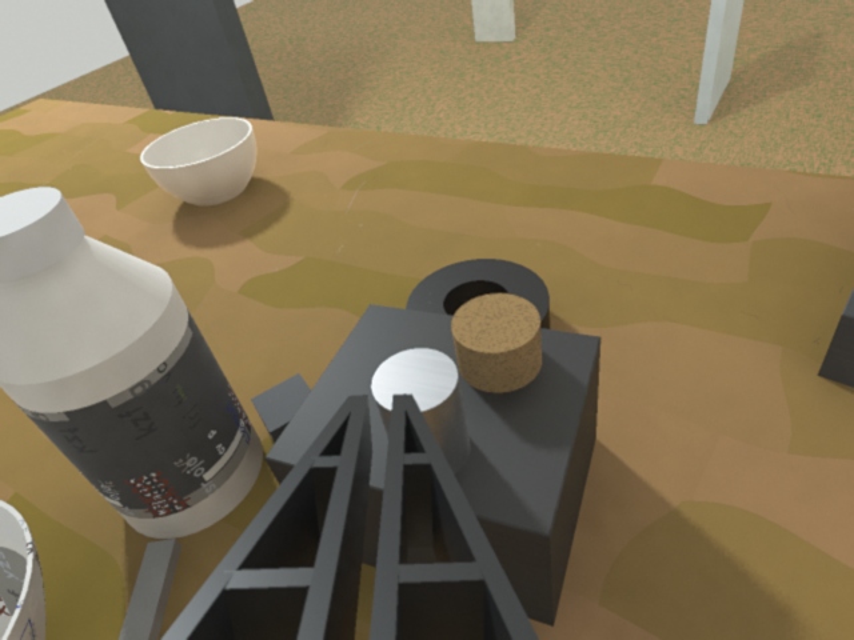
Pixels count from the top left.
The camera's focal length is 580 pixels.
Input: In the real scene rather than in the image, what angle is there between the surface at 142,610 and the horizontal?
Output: around 0°
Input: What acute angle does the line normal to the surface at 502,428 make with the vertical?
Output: around 0°
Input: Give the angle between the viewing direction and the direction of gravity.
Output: around 50°
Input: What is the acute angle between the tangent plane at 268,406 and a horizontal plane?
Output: around 0°
